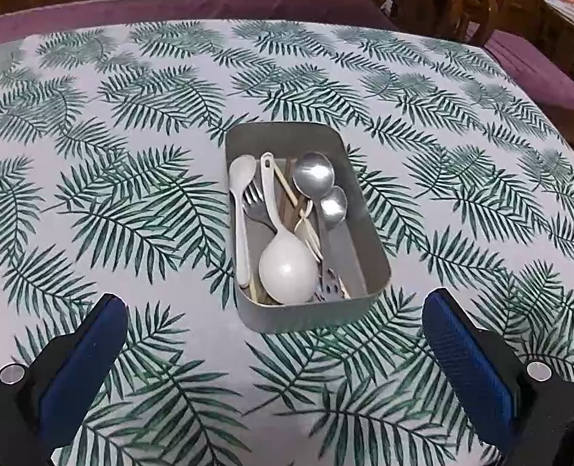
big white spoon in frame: True.
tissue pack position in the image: Not in this picture.
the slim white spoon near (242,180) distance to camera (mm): 367
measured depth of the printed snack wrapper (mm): Not in frame.
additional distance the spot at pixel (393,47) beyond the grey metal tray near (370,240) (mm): 352
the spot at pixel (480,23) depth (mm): 813
